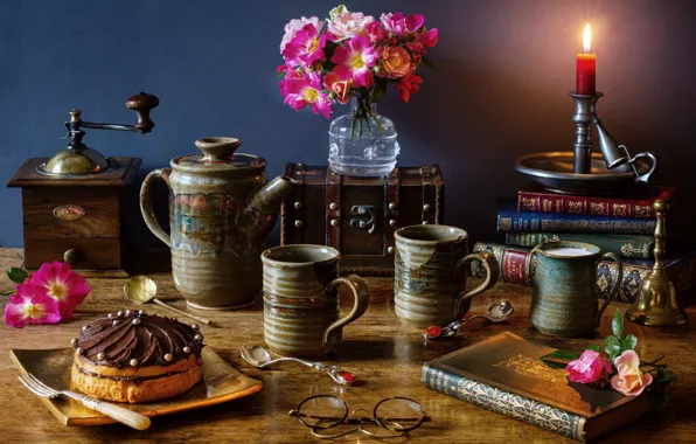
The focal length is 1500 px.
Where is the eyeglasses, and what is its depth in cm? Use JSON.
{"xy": [340, 416], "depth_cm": 134.2}
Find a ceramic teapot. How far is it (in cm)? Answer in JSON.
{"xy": [216, 222], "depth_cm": 157.2}
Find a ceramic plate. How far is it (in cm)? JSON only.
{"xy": [192, 399], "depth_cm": 134.8}
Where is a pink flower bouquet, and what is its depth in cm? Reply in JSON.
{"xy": [352, 60], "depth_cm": 164.7}
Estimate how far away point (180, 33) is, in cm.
180.9
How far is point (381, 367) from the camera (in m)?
1.446
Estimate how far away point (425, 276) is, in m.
1.523
